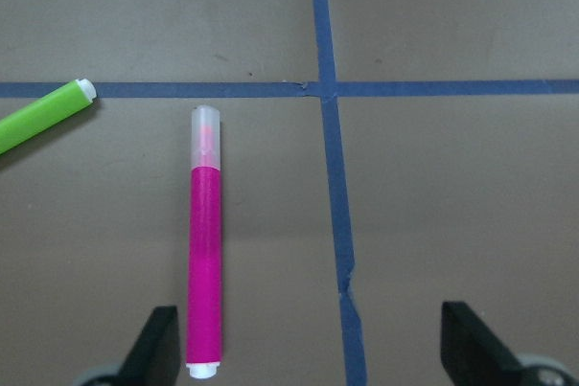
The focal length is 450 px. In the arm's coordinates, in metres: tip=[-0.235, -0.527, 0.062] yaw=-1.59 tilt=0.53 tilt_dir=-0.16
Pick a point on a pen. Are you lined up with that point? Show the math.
Pen: at (205, 220)
Going straight down, the gripper lands at: (290, 328)
Offset right in the image: about -0.043 m
Offset up in the image: about 0.051 m
Image right, in the arm's axes = (cos(yaw), sin(yaw)) = (cos(-1.59), sin(-1.59)) = (-0.019, -1.000)
Image up, in the arm's axes = (-sin(yaw), cos(yaw)) = (1.000, -0.019)
Move = offset right * image right + offset up * image up = -0.043 * (-0.019, -1.000) + 0.051 * (1.000, -0.019) = (0.052, 0.042) m
New position = tip + move = (-0.235, -0.527) + (0.052, 0.042) = (-0.183, -0.485) m
Length of the move = sqrt(0.052^2 + 0.042^2) = 0.067 m
Lined up (within 0.02 m)? 0.067 >= 0.02, so no
